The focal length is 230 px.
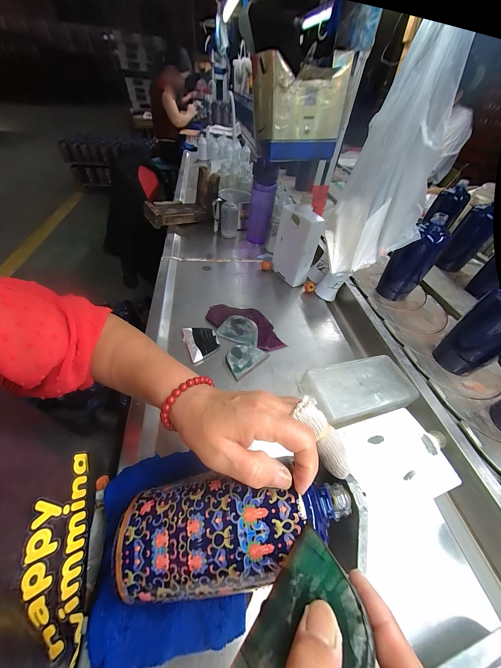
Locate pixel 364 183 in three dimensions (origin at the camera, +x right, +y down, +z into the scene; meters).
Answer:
(0.165, -0.218, 0.330)

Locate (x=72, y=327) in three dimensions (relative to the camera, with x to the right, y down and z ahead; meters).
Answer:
(-0.194, -0.007, 0.247)

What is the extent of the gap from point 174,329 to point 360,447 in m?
0.386

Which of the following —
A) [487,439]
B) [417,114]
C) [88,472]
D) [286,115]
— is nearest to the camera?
[88,472]

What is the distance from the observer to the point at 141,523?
18.1cm

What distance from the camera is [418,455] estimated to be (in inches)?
12.07

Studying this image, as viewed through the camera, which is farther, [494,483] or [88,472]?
[494,483]

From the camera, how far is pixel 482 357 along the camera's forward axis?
40.1 centimetres

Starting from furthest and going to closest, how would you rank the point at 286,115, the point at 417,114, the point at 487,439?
the point at 286,115 → the point at 487,439 → the point at 417,114

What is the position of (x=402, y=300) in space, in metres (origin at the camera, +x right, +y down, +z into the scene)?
(0.384, -0.084, 0.577)

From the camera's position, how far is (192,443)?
177mm

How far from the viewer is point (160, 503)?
191 millimetres

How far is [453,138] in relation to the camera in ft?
4.633

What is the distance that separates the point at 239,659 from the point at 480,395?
0.506 m

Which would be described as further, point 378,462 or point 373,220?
point 373,220

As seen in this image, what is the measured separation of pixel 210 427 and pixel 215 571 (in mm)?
98

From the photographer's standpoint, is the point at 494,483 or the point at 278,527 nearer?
the point at 278,527

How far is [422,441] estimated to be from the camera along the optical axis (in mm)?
321

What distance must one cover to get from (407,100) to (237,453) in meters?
0.438

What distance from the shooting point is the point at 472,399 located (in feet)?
1.305

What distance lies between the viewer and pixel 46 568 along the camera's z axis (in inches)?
6.51

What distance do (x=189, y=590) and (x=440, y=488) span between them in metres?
0.310

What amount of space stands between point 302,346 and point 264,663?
0.402 m
